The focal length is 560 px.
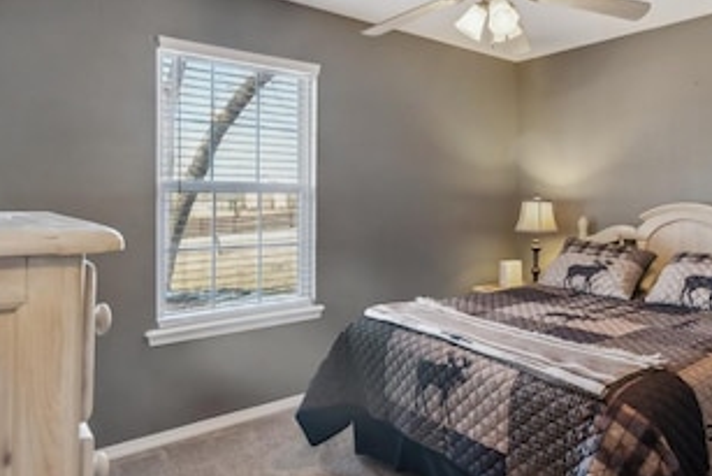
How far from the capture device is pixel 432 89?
13.1 ft

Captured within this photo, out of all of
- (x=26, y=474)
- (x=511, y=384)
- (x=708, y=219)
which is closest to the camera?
(x=26, y=474)

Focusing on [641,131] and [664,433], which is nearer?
[664,433]

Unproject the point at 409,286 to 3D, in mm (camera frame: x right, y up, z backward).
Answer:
(421, -326, -4000)

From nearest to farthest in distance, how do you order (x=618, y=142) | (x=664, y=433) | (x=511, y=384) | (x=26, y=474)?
(x=26, y=474) → (x=664, y=433) → (x=511, y=384) → (x=618, y=142)

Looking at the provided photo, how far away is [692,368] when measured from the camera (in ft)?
6.17

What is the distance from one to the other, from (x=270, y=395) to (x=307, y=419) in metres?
0.72

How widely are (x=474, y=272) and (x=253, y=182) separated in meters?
1.86

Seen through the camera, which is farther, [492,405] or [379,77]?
[379,77]

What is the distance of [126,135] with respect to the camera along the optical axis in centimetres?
303

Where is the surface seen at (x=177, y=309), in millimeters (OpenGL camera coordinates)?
(-895, -361, -3270)

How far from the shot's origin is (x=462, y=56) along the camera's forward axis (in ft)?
13.5

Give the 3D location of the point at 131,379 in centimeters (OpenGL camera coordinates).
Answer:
(-106, -68, -311)

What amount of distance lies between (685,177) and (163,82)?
3.11 meters

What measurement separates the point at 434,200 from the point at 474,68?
3.61 feet

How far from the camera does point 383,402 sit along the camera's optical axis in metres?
2.52

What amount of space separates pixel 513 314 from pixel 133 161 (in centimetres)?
205

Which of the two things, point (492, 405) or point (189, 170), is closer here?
point (492, 405)

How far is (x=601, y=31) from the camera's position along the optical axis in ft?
11.5

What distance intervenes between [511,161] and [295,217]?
6.32ft

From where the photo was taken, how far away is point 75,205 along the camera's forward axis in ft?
9.63

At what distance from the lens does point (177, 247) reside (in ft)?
10.7

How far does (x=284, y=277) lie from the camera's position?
361 cm
